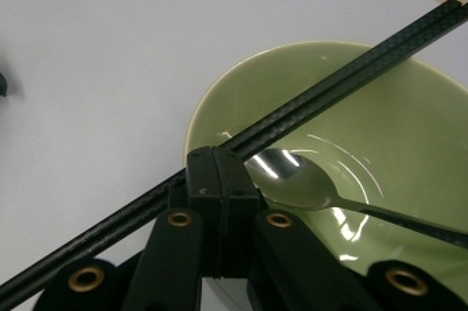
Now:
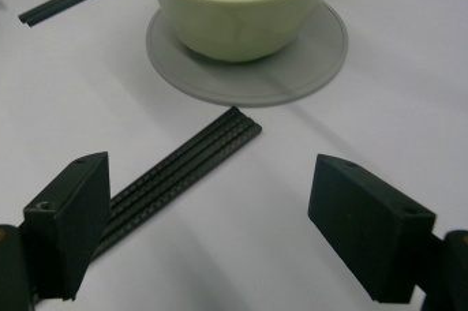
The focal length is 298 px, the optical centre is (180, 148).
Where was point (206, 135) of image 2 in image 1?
out of view
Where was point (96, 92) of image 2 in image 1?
hidden
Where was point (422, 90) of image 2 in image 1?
out of view
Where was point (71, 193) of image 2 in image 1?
on the gripper
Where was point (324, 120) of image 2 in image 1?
out of view
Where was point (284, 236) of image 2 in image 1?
out of view
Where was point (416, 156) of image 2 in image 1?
out of view
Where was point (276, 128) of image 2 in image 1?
out of view
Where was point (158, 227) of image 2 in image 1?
out of view
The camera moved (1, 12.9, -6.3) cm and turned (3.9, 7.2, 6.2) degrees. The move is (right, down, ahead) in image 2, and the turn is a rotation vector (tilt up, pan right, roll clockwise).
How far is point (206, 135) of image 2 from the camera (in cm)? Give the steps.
Same point in image 1: out of view, so can't triangulate
Depth by eye ≈ 18.8 cm
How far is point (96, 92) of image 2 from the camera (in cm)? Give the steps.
Same point in image 1: hidden, so can't triangulate
Depth by eye ≈ 22.2 cm
